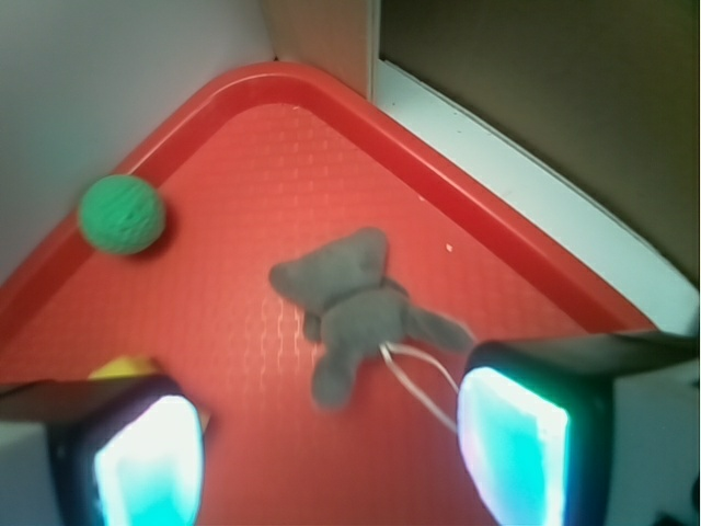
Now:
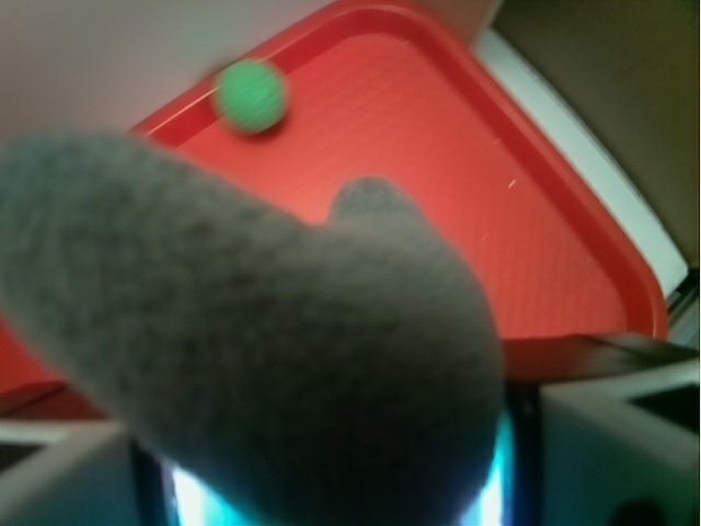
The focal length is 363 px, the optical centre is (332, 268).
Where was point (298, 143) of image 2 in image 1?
[191, 251]
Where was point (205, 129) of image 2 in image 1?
[90, 256]
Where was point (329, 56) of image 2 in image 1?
[212, 143]
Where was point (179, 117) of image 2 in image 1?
[55, 252]
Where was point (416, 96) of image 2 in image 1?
[317, 167]
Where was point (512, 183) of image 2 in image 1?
[449, 248]
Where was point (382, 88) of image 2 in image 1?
[277, 166]
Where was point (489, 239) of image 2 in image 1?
hidden
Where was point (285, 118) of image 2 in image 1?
[171, 227]
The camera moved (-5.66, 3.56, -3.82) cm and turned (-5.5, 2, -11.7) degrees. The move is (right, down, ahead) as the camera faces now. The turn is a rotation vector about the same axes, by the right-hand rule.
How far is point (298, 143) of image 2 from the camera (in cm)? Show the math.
Same point in image 1: (191, 251)
Lens distortion: small
With the camera's turn undone = (191, 251) rotated by (5.5, -2, 11.7) degrees = (185, 185)
Shift in x = 185 - 298 = -113 px
Pixels from centre = 185 - 332 = -147 px
Depth = (focal length * move right - pixels from centre * move ahead) / shift = (363 * (-5.66) - (-147) * (-3.82)) / (-113) = (-2054.58 - 561.54) / (-113) = -2616.12 / (-113) = 23.2 cm
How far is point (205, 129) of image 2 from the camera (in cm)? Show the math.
Same point in image 1: (90, 256)
Lens distortion: too large to triangulate
Depth ~ 23.1 cm
